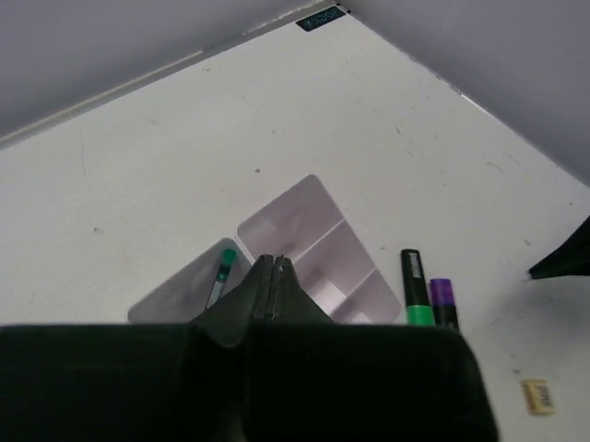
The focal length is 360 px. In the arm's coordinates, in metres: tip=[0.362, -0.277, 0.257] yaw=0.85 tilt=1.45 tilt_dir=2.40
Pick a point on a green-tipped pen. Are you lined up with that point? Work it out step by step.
Green-tipped pen: pixel (221, 273)
Spot straight below the gripper: (245, 373)
Error right in the picture ≈ -0.028 m
Error up in the picture ≈ 0.058 m
Picture right, in the arm's axes = (cos(yaw), sin(yaw)) = (cos(0.85), sin(0.85)) = (0.660, 0.751)
Picture up, in the arm's axes = (-sin(yaw), cos(yaw)) = (-0.751, 0.660)
Move = error right * picture right + error up * picture up = -0.028 * (0.660, 0.751) + 0.058 * (-0.751, 0.660) = (-0.062, 0.017) m
Target = tip + move = (0.362, -0.277) + (-0.062, 0.017) = (0.300, -0.260) m
Distance to move = sqrt((-0.062)^2 + 0.017^2) = 0.064 m
Lined up (within 0.02 m)? 0.064 >= 0.02, so no
